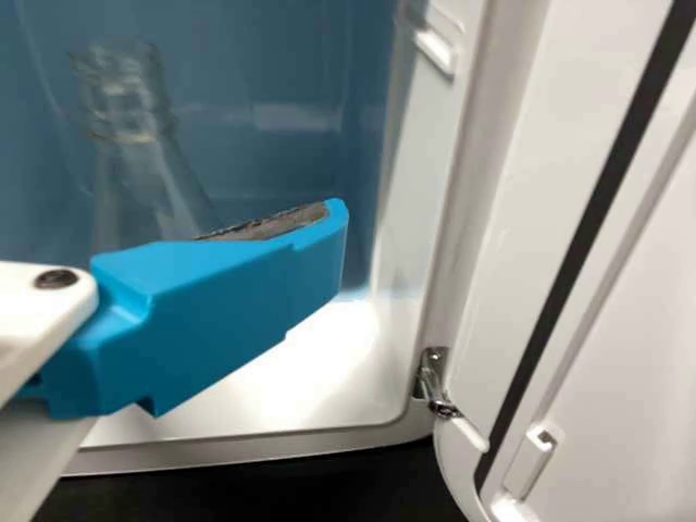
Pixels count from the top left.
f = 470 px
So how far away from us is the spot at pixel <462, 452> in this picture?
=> about 18.7 centimeters
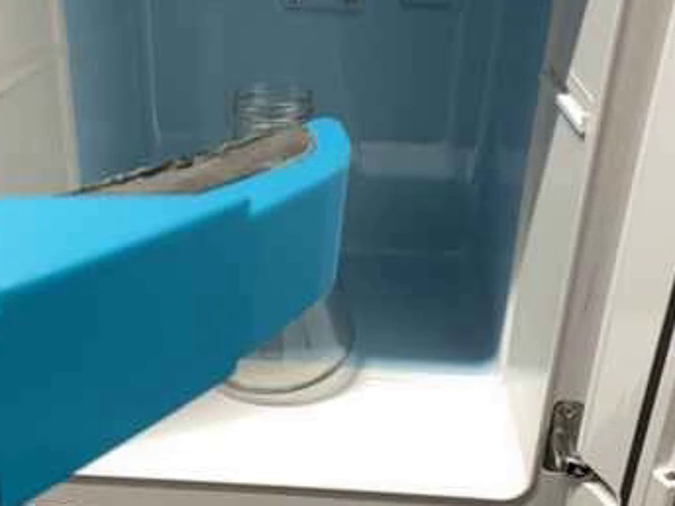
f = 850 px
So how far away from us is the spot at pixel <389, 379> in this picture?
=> about 41.7 centimeters
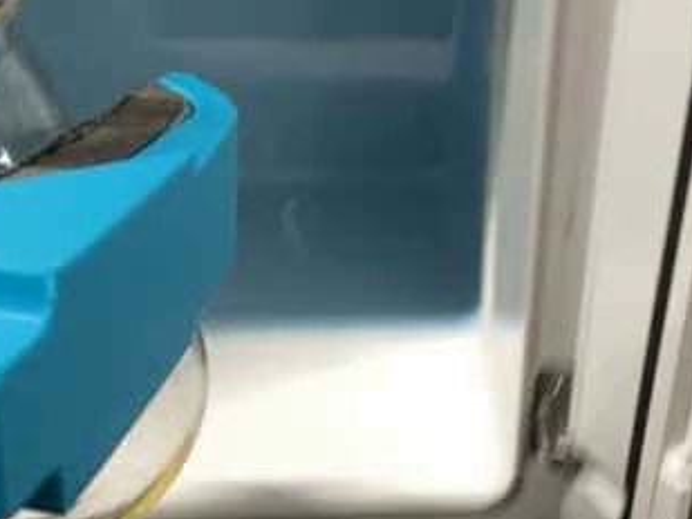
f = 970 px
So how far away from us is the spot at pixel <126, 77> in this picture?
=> about 44.9 centimeters
